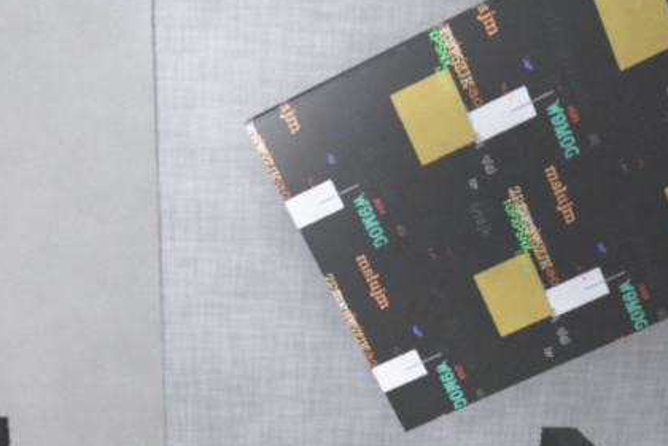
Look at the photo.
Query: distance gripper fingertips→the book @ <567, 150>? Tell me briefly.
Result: Looks like 22.5 centimetres.
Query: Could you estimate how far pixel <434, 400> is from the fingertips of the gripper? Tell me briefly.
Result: I estimate 23.3 centimetres.
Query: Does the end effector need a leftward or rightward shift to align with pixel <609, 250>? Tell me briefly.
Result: The answer is right.
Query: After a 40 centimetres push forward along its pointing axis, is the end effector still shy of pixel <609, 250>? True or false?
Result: false
